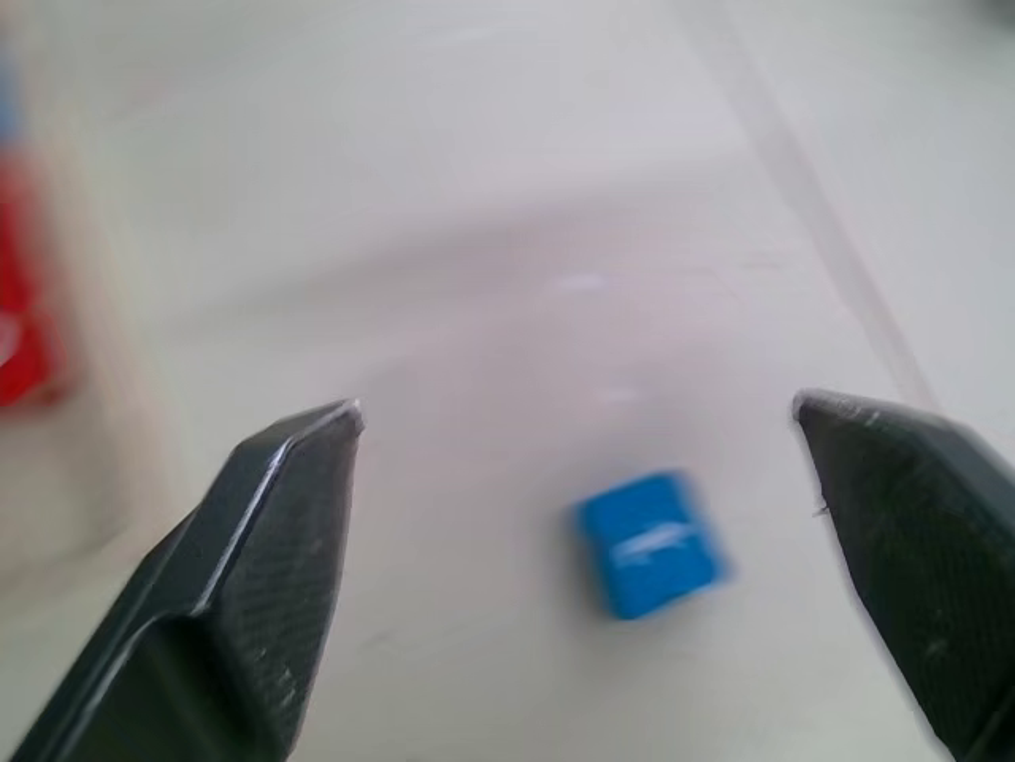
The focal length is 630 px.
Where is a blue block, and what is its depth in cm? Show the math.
Location: (657, 556)
Endpoints: (624, 484), (673, 600)
Size in pixels = √((673 - 624)² + (600 - 484)²) = 126 px
Real size ≈ 2.7 cm
Depth = focal length · real size / size in pixels = 630 · 2.7 / 126 = 13.5 cm
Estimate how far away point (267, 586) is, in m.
0.065
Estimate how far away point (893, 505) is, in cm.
7.4
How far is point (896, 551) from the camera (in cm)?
7.3
